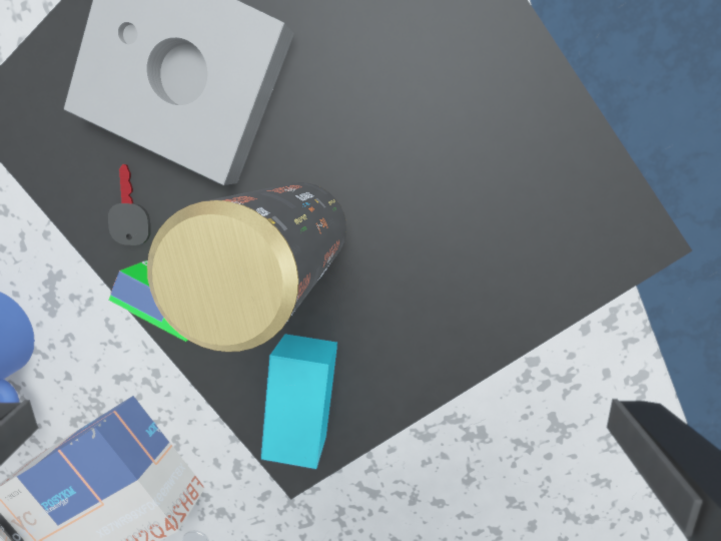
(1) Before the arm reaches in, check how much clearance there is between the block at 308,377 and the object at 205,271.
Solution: 1.8 inches
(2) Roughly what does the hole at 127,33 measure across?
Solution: 0.4 inches
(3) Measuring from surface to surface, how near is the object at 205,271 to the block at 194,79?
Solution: 0.8 inches
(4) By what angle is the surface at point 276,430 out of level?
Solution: 0°
